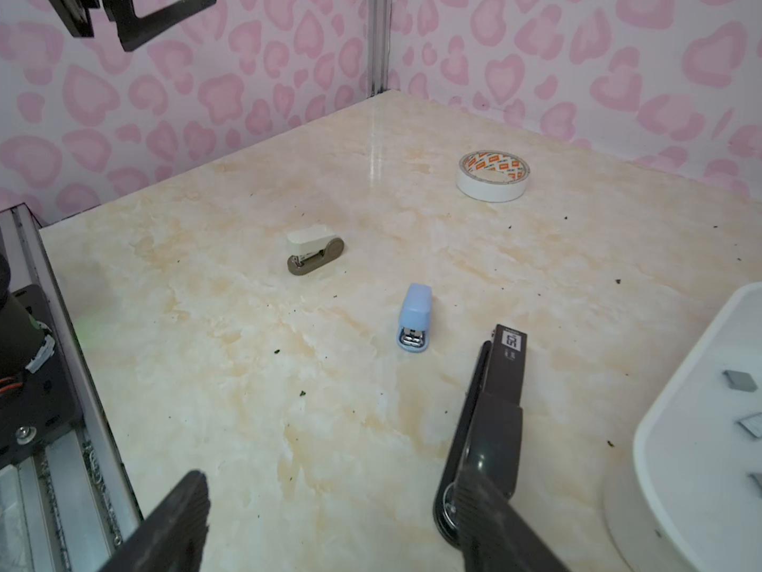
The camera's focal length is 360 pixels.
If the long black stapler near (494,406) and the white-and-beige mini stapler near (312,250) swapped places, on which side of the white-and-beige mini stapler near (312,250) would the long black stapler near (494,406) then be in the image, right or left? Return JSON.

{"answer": "left"}

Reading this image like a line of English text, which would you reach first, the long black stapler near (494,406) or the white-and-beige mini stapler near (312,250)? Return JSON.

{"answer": "the white-and-beige mini stapler"}

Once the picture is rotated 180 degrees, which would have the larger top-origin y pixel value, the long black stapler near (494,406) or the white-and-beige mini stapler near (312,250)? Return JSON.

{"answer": "the white-and-beige mini stapler"}

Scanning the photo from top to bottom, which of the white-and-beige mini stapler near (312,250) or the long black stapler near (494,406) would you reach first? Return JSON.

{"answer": "the white-and-beige mini stapler"}

